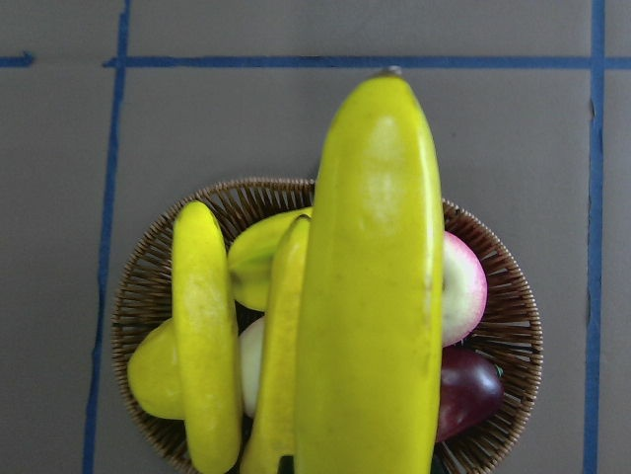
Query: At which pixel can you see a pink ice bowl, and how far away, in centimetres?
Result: not in frame
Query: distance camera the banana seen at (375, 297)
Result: 12.8 centimeters
